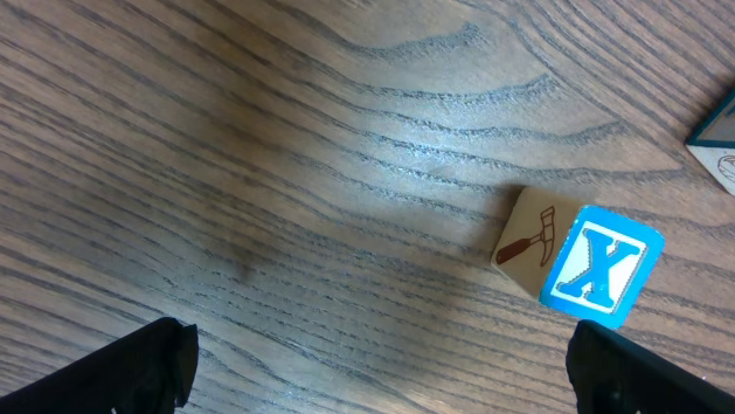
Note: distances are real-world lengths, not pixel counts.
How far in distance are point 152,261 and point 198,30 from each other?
7.2 cm

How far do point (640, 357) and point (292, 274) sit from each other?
0.312ft

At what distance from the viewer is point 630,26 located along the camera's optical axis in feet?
0.408

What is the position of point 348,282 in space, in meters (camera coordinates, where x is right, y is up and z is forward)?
(-0.006, -0.026, 0.130)

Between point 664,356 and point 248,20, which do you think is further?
point 664,356

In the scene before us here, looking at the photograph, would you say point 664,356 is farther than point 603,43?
Yes

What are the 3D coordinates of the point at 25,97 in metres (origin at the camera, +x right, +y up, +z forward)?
(-0.097, 0.031, 0.106)

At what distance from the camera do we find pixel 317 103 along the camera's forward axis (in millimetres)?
117

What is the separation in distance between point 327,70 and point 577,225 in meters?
0.084

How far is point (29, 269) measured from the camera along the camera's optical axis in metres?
0.116

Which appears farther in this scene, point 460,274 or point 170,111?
point 460,274

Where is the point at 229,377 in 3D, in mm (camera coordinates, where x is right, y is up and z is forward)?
(-48, -59, 132)

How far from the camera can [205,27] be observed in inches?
4.27

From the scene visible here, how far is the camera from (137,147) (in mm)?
113

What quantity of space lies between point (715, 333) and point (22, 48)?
0.263m

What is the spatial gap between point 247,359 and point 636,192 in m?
0.152

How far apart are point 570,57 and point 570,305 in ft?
0.261

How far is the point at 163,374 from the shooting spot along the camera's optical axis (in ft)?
0.296

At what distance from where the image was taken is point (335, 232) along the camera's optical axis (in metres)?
0.126

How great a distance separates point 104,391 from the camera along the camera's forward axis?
0.238 feet

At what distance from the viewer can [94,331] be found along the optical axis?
12.2 cm
